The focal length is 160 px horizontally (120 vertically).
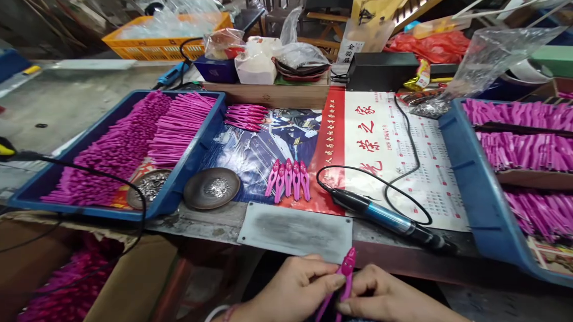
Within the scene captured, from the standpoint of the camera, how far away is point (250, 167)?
0.382m

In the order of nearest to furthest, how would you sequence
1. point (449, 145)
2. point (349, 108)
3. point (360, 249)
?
point (360, 249) < point (449, 145) < point (349, 108)

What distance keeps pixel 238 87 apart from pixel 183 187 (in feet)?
1.169

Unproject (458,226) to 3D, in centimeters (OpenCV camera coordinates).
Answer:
(31.4, 15.7, 30.7)

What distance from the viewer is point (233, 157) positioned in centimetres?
40.1

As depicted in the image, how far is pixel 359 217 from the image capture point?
0.303 meters

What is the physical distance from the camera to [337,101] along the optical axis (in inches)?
19.55

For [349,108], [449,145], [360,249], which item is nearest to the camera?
[360,249]

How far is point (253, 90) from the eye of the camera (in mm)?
420

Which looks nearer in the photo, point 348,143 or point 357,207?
point 357,207

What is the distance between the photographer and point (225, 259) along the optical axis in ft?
2.217

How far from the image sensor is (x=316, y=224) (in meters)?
0.304

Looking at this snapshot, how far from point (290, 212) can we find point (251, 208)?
78mm

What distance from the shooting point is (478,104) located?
1.177 feet

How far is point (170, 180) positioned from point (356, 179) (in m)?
0.371

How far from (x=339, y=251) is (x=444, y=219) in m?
0.219

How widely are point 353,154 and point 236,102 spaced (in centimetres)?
38.9

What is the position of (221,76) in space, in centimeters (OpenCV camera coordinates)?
(-16.4, -28.4, 39.3)

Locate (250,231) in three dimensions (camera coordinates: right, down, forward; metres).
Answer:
(-0.066, 0.172, 0.302)

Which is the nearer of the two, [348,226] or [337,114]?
[348,226]

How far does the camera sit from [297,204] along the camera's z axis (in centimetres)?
32.8

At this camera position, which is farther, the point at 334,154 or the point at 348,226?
the point at 334,154

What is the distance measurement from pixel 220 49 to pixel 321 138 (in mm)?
354
